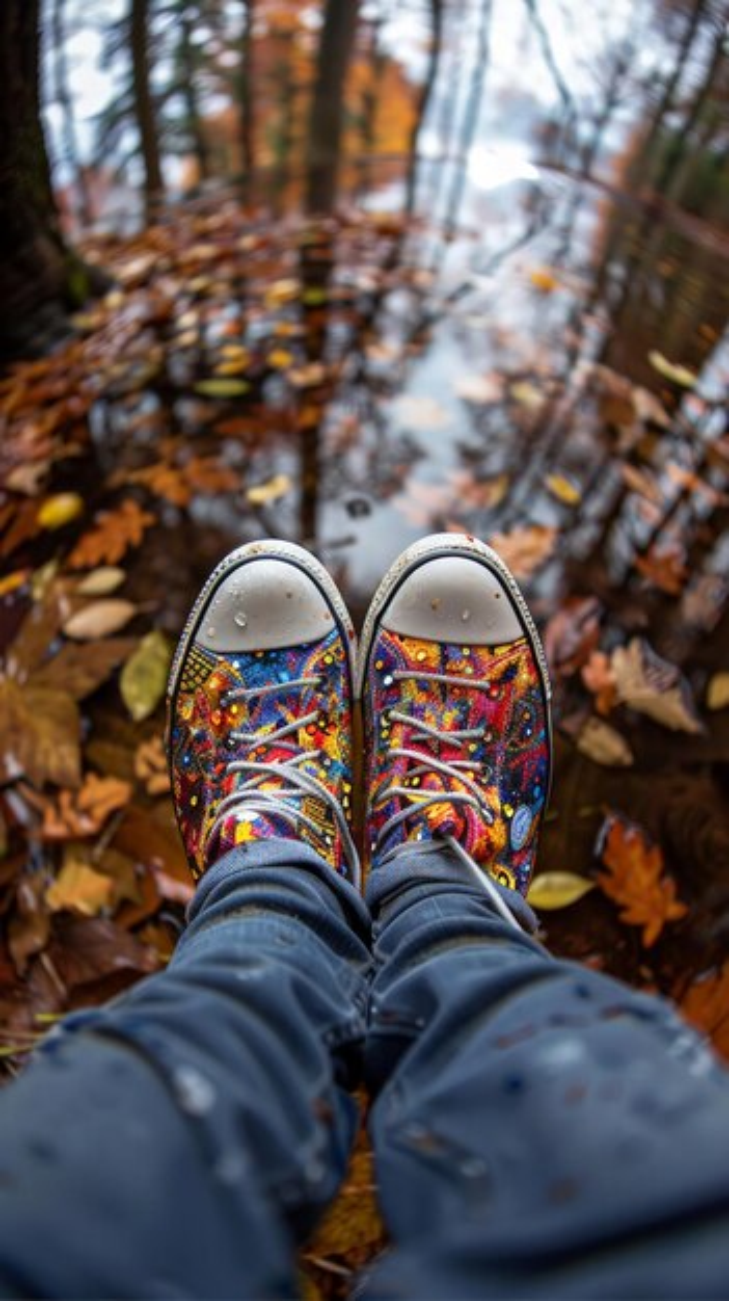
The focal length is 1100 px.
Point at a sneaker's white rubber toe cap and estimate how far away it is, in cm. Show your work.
Position in the image: (453, 605)
Edges: (393, 597), (516, 612)
Size in pixels = sqrt((516 - 393)^2 + (612 - 597)^2) = 124 px
True size: about 7.2 cm
Distance = focal length * true size / size in pixels = 1100 * 7.2 / 124 = 63.9 cm
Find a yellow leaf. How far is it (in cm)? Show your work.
Position in the image: (146, 676)
Edges: (133, 720), (156, 630)
Size in pixels = sqrt((156 - 133)^2 + (720 - 630)^2) = 93 px
True size: about 5.5 cm
Distance = focal length * true size / size in pixels = 1100 * 5.5 / 93 = 65.1 cm
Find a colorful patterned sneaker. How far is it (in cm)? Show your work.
Position in the image: (457, 709)
Edges: (437, 535), (495, 896)
Size in pixels = sqrt((495 - 437)^2 + (896 - 535)^2) = 366 px
True size: about 21.3 cm
Distance = focal length * true size / size in pixels = 1100 * 21.3 / 366 = 64.0 cm
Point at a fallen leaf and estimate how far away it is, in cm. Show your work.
Position in the image: (638, 880)
Edges: (611, 815), (659, 934)
Size in pixels = sqrt((659 - 611)^2 + (934 - 815)^2) = 128 px
True size: about 7.0 cm
Distance = focal length * true size / size in pixels = 1100 * 7.0 / 128 = 60.2 cm
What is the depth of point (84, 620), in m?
0.673
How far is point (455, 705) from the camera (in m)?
0.648
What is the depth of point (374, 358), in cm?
83.3
